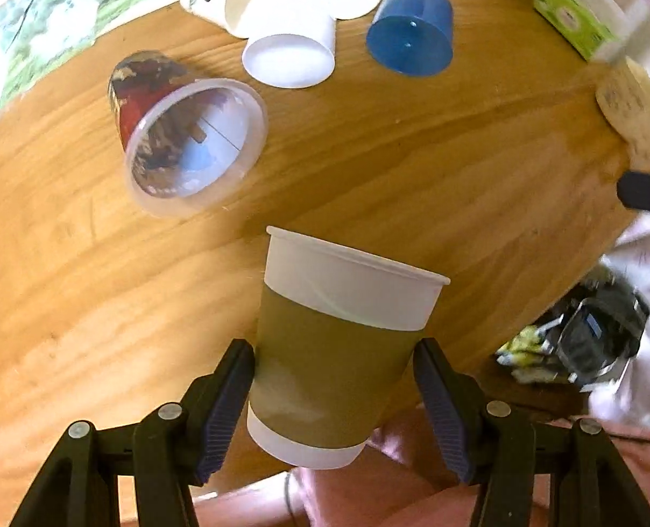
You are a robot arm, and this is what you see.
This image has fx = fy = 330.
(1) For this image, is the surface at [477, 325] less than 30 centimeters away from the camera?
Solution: yes
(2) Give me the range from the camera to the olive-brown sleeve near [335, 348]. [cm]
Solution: 9.6 centimeters
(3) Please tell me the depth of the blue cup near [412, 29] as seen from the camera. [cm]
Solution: 20.0 centimeters
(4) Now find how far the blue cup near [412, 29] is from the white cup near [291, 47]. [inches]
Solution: 3.7 inches
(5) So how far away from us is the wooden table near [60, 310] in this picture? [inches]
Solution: 7.0 inches
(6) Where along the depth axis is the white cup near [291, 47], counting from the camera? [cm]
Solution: 19.6 centimeters
